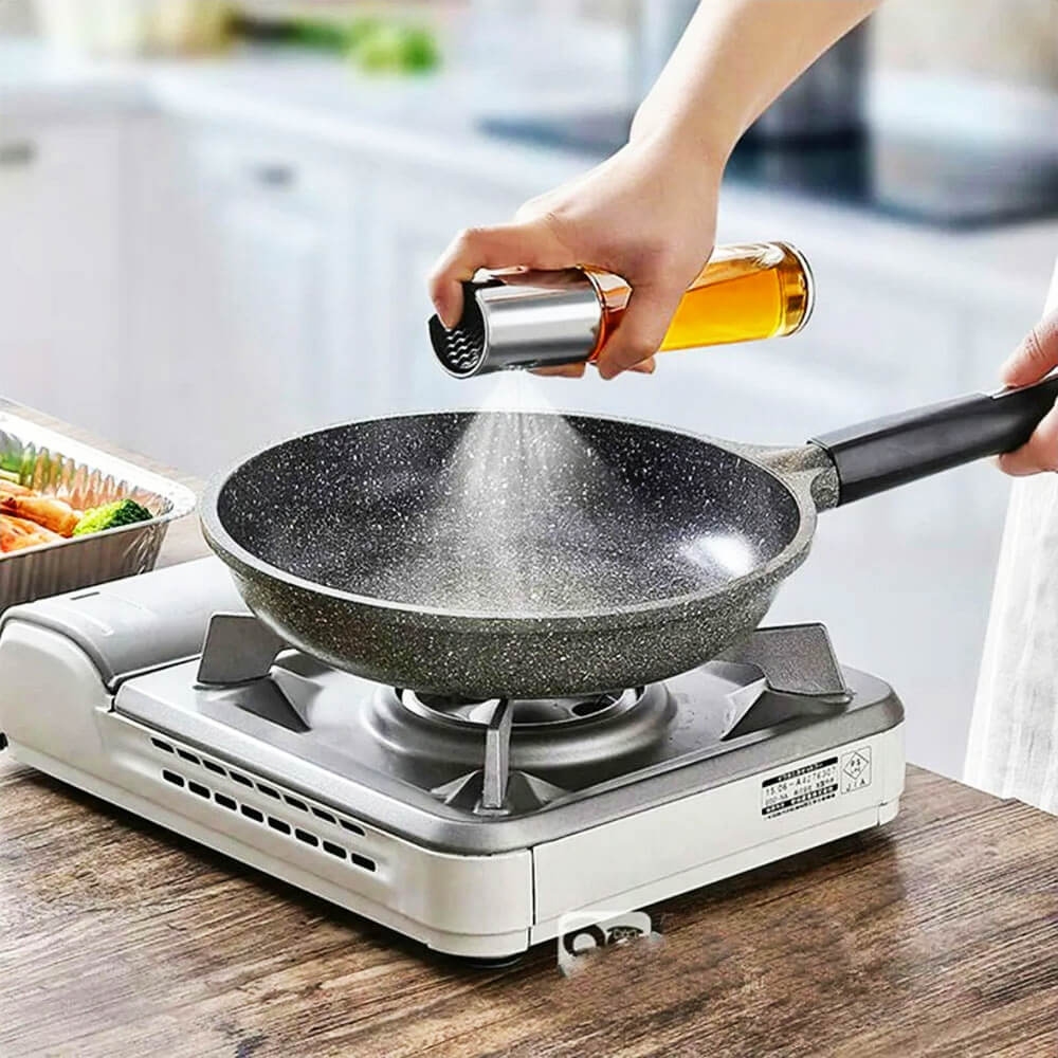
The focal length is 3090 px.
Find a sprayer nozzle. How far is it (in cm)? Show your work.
Location: (521, 324)
Edge pixels: (434, 345), (601, 303)
Size in the image = √((601 − 434)² + (345 − 303)²) = 172 px
Actual size ≈ 7.6 cm
Depth = focal length × actual size ÷ size in the image = 3090 × 7.6 ÷ 172 = 136.5 cm
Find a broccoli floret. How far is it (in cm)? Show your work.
Location: (111, 516)
Edge pixels: (74, 527), (146, 508)
Size in the image = √((146 − 74)² + (527 − 508)²) = 74 px
Actual size ≈ 3.7 cm
Depth = focal length × actual size ÷ size in the image = 3090 × 3.7 ÷ 74 = 154.5 cm
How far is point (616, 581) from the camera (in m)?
1.42
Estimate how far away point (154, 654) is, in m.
1.40
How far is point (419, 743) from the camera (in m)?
1.31
